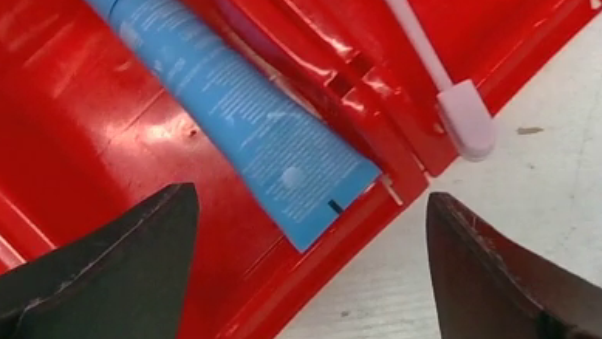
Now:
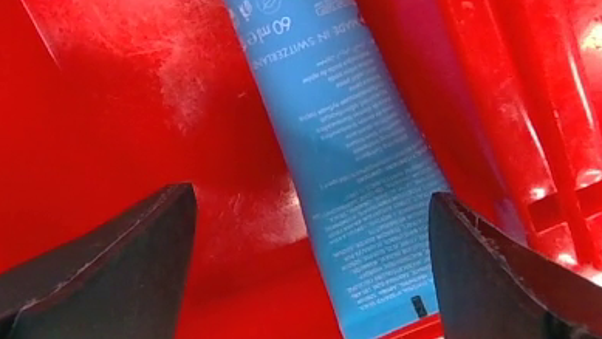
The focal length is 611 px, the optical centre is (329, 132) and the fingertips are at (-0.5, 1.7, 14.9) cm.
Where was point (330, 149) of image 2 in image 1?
[234, 123]
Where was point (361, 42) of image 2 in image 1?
[230, 57]
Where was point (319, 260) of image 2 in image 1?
[259, 200]
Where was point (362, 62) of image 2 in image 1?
[235, 67]
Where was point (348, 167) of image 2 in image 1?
[250, 130]
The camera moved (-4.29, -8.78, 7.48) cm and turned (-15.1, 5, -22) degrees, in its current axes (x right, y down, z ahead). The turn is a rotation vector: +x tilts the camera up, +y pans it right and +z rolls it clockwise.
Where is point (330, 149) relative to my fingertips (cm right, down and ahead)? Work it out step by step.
In image 1: (234, 123)
Lens distortion: small
Corrected for the turn = (234, 123) rotated by (15.1, -5, 22) degrees = (217, -89)
Shift in y = -89 − 149 = -238 px
Pixels from centre = -89 − 132 = -221 px
Depth = (focal length × move down − pixels from centre × move ahead) ÷ shift = (611 × (-8.78) − (-221) × 7.48) ÷ (-238) = (-5364.58 − (-1653.08)) ÷ (-238) = -3711.5 ÷ (-238) = 15.6 cm
Right of the camera = (x − centre x) × depth ÷ focal length = (330 − 329) × 15.6 ÷ 611 = 0.0 cm
Down from the camera = (y − centre y) × depth ÷ focal length = (149 − 132) × 15.6 ÷ 611 = 0.4 cm
From the fingertips = (right, down, depth) − fingertips = (0.0, 0.4, 15.6) − (-0.5, 1.7, 14.9) = (0.5, -1.3, 0.7) cm
Between the fingers? maybe
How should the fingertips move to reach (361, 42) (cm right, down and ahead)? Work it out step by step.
In image 1: (230, 57)
Lens distortion: small
Corrected for the turn = (230, 57) rotated by (15.1, -5, 22) degrees = (237, -162)
Shift in y = -162 − 42 = -204 px
Pixels from centre = -162 − 132 = -294 px
Depth = (focal length × move down − pixels from centre × move ahead) ÷ shift = (611 × (-8.78) − (-294) × 7.48) ÷ (-204) = (-5364.58 − (-2199.12)) ÷ (-204) = -3165.46 ÷ (-204) = 15.5 cm
Right of the camera = (x − centre x) × depth ÷ focal length = (361 − 329) × 15.5 ÷ 611 = 0.8 cm
Down from the camera = (y − centre y) × depth ÷ focal length = (42 − 132) × 15.5 ÷ 611 = -2.3 cm
From the fingertips = (right, down, depth) − fingertips = (0.8, -2.3, 15.5) − (-0.5, 1.7, 14.9) = (1.3, -4.0, 0.6) cm
Between the fingers? no
